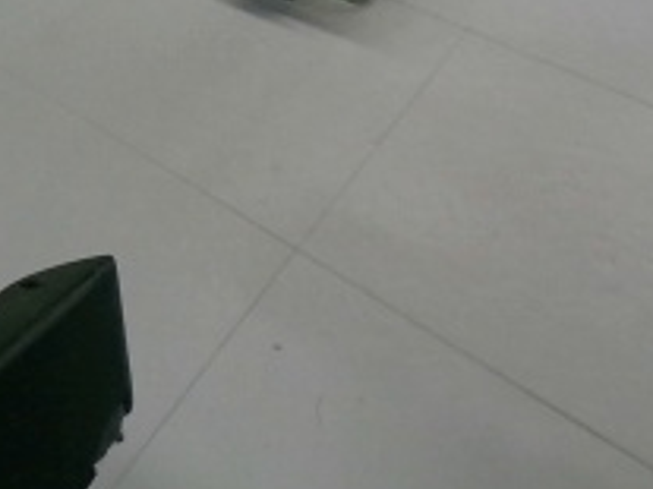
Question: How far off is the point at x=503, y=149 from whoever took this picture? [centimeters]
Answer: 20.2 centimeters

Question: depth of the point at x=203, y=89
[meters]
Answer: 0.239 meters

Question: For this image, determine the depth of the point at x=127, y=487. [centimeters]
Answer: 18.6 centimeters

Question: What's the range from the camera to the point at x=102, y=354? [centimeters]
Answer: 8.7 centimeters

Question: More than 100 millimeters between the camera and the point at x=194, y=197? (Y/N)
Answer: Y

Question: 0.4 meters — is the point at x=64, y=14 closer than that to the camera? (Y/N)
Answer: Y

